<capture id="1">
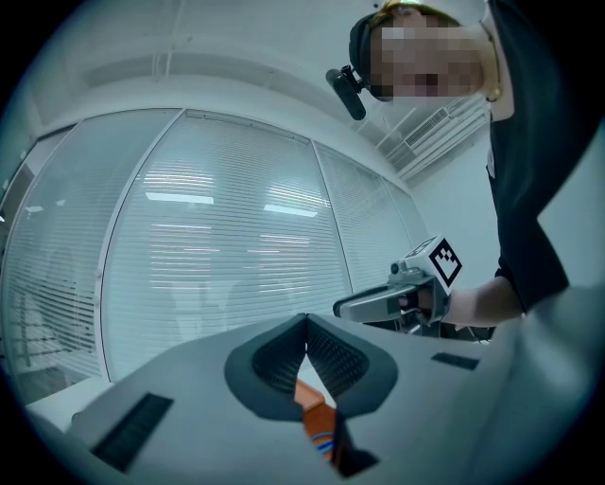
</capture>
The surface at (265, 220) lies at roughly 0.617 m from the camera.
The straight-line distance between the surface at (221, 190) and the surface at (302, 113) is 1.400 m.
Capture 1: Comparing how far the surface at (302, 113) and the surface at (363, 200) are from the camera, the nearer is the surface at (363, 200).
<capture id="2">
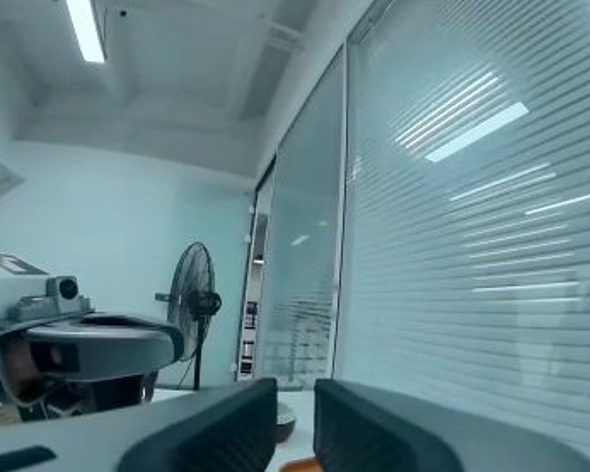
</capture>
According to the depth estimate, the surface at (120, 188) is 2.282 m from the camera.
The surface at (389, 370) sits 0.557 m from the camera.
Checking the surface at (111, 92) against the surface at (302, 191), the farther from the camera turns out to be the surface at (111, 92).
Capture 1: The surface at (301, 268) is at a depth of 0.609 m.
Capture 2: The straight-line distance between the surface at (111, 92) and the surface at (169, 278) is 2.119 m.
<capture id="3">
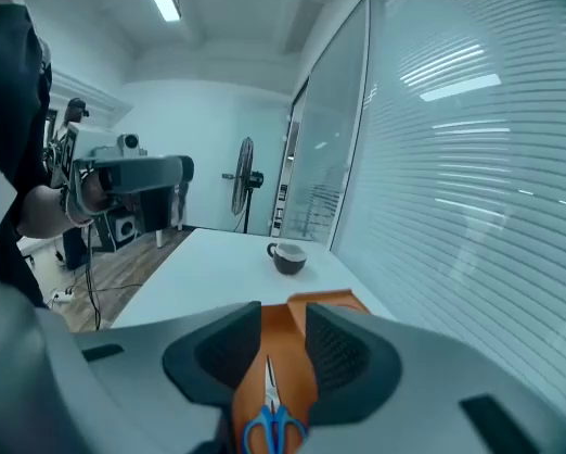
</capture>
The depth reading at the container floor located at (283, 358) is 0.222 m.
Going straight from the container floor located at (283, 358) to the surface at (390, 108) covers 0.750 m.
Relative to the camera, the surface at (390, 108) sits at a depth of 0.422 m.
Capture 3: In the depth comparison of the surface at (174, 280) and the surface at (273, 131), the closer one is the surface at (174, 280).
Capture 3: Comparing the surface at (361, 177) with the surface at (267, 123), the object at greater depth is the surface at (267, 123).
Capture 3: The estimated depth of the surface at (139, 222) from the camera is 0.157 m.
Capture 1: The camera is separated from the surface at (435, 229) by 1.729 m.
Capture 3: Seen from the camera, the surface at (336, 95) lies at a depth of 0.778 m.
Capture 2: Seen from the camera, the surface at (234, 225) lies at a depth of 2.582 m.
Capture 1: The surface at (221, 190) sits 0.570 m from the camera.
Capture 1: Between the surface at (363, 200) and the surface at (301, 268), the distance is 0.806 m.
